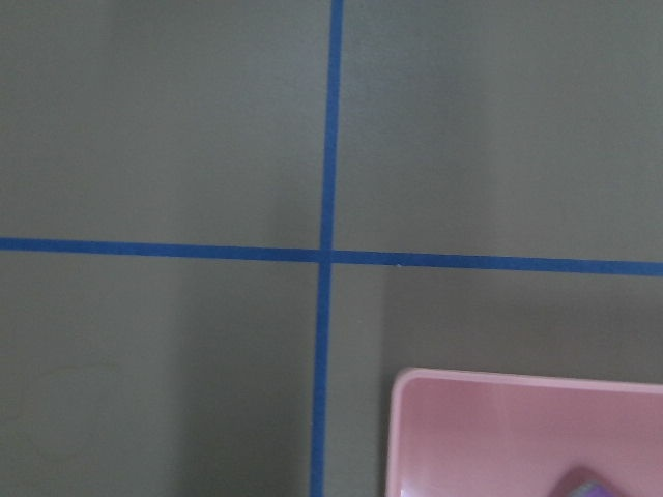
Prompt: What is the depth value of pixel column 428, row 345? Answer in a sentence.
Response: Relative to the camera, pixel column 428, row 345 sits at a depth of 14.2 in.

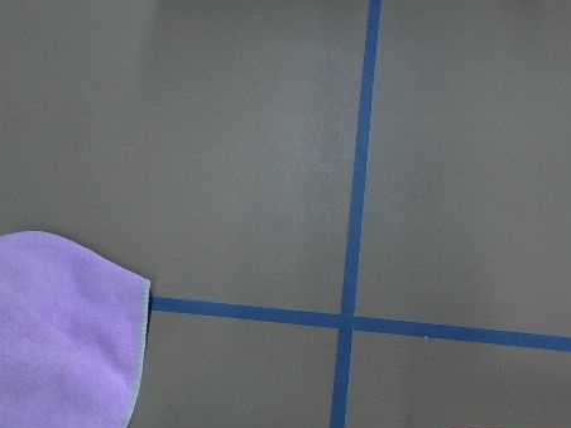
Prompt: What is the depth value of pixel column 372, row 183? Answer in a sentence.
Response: Relative to the camera, pixel column 372, row 183 sits at a depth of 17.9 in.

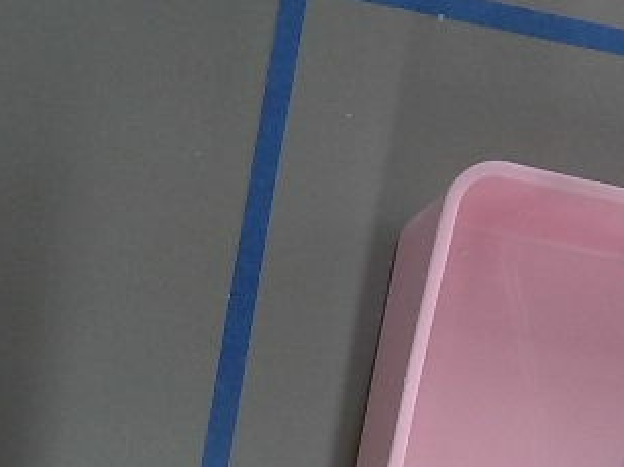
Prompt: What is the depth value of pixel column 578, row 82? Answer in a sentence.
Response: Relative to the camera, pixel column 578, row 82 sits at a depth of 14.7 in.

